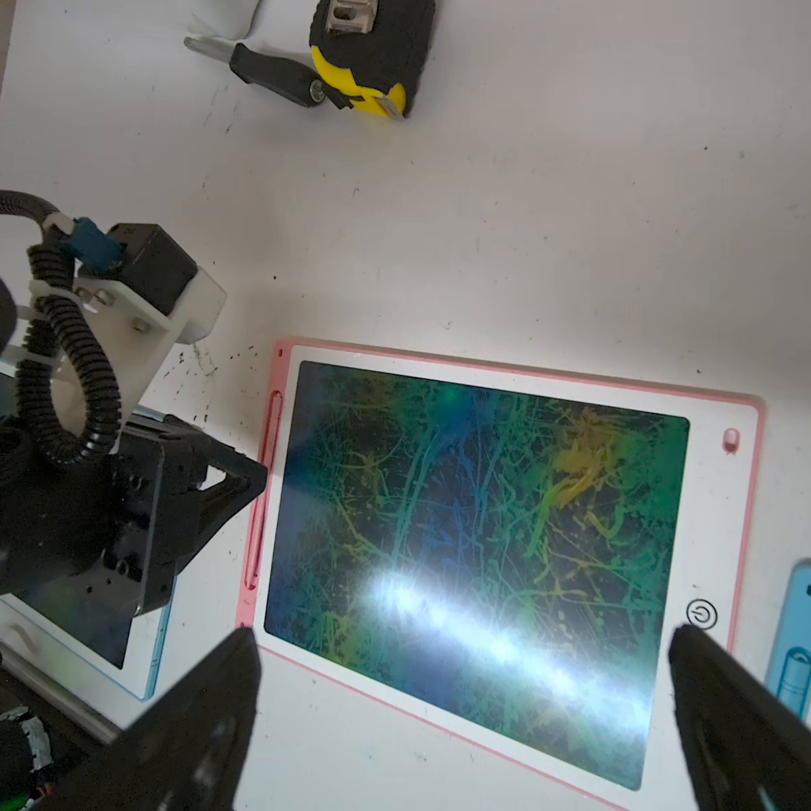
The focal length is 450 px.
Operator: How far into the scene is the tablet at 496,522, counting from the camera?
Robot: ~24.6 cm
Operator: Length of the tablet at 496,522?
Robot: ~28.0 cm
